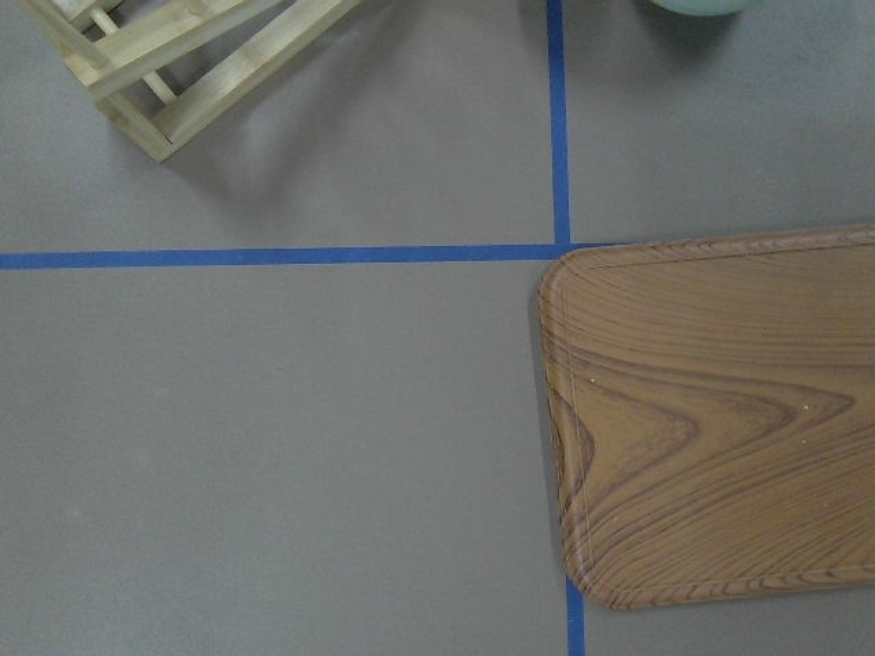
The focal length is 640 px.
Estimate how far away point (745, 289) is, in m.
0.390
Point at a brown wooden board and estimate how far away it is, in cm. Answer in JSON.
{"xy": [711, 425], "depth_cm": 38.3}
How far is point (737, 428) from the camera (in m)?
0.383
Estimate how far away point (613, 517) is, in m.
0.378
